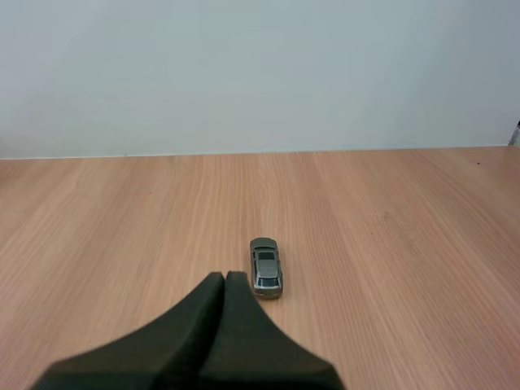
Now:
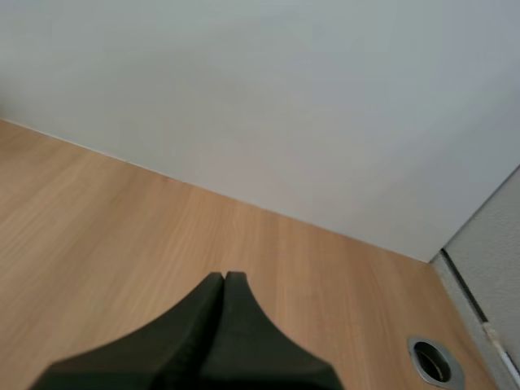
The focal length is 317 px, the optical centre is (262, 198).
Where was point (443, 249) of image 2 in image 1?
[519, 123]
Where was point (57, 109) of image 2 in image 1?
[32, 125]
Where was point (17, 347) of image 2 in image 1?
[37, 374]
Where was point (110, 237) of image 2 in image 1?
[124, 228]
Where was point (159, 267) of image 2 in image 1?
[188, 241]
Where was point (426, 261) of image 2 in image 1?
[505, 144]
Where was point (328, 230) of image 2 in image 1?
[372, 149]
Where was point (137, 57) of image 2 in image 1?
[85, 25]
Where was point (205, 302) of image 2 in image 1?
on the gripper
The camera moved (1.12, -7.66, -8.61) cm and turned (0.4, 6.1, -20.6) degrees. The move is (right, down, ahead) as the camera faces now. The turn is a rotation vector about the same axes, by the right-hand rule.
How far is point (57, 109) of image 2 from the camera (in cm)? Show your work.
Same point in image 1: (32, 125)
Lens distortion: small
Without the rotation = (32, 125) rotated by (-0.4, -6.1, 20.6) degrees = (22, 33)
Shift in y = 33 - 109 = -76 px
Pixels from centre = 33 - 198 = -165 px
Depth = (focal length * move down - pixels from centre * move ahead) / shift = (317 * (-7.66) - (-165) * (-8.61)) / (-76) = (-2428.22 - 1420.65) / (-76) = -3848.87 / (-76) = 50.6 cm
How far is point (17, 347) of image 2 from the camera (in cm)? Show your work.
Same point in image 1: (37, 374)
Lens distortion: small
Without the rotation = (37, 374) rotated by (-0.4, -6.1, 20.6) degrees = (-74, 288)
Shift in x = -74 - 17 = -91 px
Pixels from centre = -74 - 262 = -336 px
Depth = (focal length * move right - pixels from centre * move ahead) / shift = (317 * 1.12 - (-336) * (-8.61)) / (-91) = (355.04 - 2892.96) / (-91) = -2537.92 / (-91) = 27.9 cm
